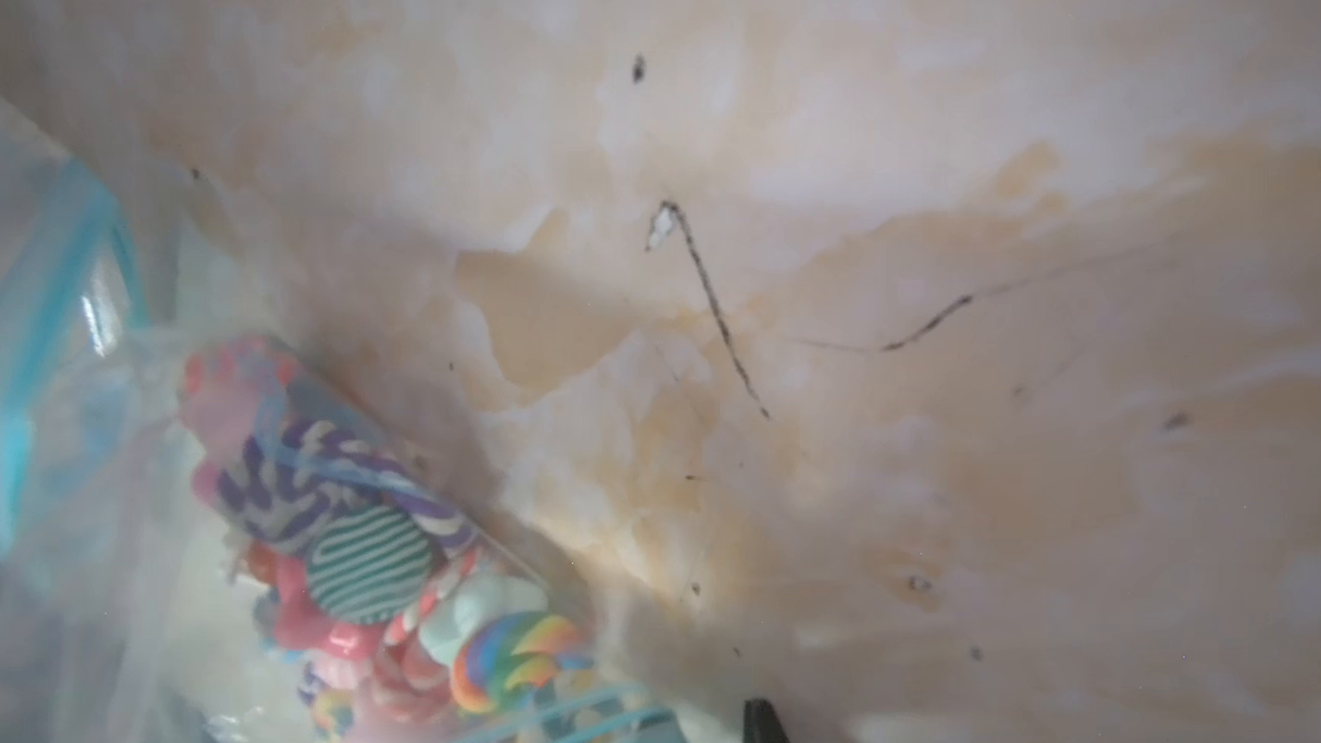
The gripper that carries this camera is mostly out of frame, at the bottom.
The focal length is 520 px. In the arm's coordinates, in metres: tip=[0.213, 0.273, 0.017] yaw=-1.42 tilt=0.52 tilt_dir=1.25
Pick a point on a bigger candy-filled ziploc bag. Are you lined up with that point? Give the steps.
Bigger candy-filled ziploc bag: pixel (321, 684)
Where the gripper would land: (733, 708)
Error right in the picture ≈ -0.084 m
Error up in the picture ≈ -0.003 m
Picture right, in the arm's axes = (cos(yaw), sin(yaw)) = (cos(-1.42), sin(-1.42)) = (0.150, -0.989)
Picture up, in the arm's axes = (-sin(yaw), cos(yaw)) = (0.989, 0.150)
Move = error right × picture right + error up × picture up = -0.084 × (0.150, -0.989) + (-0.003) × (0.989, 0.150) = (-0.016, 0.083) m
Goal = tip + move = (0.213, 0.273) + (-0.016, 0.083) = (0.197, 0.356) m
Length of the move = √((-0.016)² + 0.083²) = 0.085 m
Lined up (within 0.02 m)? 0.085 ≥ 0.02, so no
